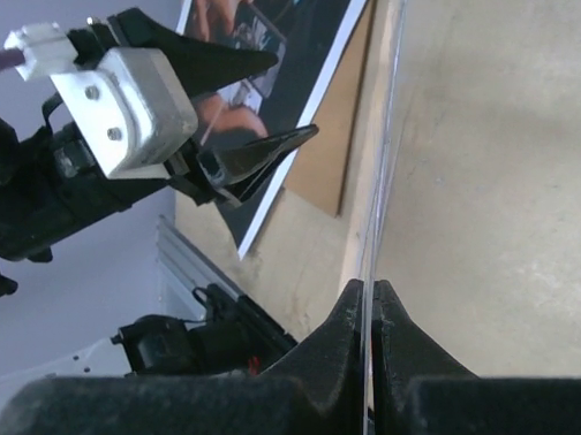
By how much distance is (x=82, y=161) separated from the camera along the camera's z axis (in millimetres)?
298

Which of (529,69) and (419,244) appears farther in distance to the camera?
(419,244)

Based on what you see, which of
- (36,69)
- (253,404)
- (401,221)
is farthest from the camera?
(401,221)

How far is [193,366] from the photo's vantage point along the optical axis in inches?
21.98

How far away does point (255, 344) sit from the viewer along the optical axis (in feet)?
1.989

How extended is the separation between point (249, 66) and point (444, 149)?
0.488 feet

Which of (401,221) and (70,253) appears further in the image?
(70,253)

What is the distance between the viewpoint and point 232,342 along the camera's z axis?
0.601 metres

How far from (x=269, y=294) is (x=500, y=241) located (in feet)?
1.069

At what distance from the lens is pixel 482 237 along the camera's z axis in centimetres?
33.2

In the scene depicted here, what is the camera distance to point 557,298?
28.9 centimetres

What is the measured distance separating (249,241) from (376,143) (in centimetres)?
24.5

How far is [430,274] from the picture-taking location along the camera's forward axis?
377 mm

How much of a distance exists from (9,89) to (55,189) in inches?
17.67

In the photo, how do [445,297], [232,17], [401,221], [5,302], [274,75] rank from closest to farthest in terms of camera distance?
1. [445,297]
2. [401,221]
3. [274,75]
4. [232,17]
5. [5,302]

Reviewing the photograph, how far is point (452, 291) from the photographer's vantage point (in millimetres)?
359

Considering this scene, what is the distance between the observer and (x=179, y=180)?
1.002ft

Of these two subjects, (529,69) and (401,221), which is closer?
(529,69)

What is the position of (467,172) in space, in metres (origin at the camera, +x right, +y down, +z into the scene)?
(0.124, -0.032, 0.337)

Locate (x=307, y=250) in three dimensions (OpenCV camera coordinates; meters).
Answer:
(0.019, 0.034, 0.515)

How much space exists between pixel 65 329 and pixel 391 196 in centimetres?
63.6

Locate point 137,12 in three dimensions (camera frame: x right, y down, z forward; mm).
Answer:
(-80, -111, 291)

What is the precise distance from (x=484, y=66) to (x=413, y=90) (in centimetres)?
6.5
